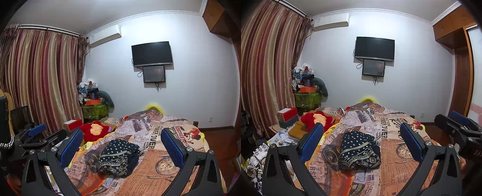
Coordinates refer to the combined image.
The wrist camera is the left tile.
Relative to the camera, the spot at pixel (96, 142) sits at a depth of 0.59 meters.
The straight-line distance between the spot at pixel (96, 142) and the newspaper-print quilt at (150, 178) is 0.43 meters.
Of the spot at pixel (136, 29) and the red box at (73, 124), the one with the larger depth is the spot at pixel (136, 29).
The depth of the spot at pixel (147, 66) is 1.53 meters.
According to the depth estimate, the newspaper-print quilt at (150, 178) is 0.28 meters from the camera.
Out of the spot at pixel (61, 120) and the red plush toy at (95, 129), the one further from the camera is the spot at pixel (61, 120).
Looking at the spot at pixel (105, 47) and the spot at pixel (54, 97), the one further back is the spot at pixel (105, 47).
